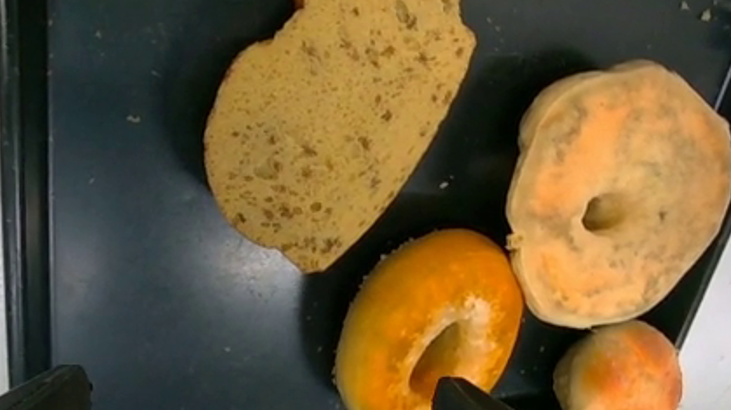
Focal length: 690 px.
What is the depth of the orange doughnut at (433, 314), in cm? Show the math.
Actual size: about 8.8 cm
Edges: (342, 396), (509, 268)
Size in the image = sqrt((509 - 342)^2 + (396 - 268)^2) = 210 px
Distance from the camera = focal length * actual size / size in the image = 690 * 8.8 / 210 = 28.9 cm
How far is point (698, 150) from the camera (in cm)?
27.6
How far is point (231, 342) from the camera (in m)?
0.29
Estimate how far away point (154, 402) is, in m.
0.29
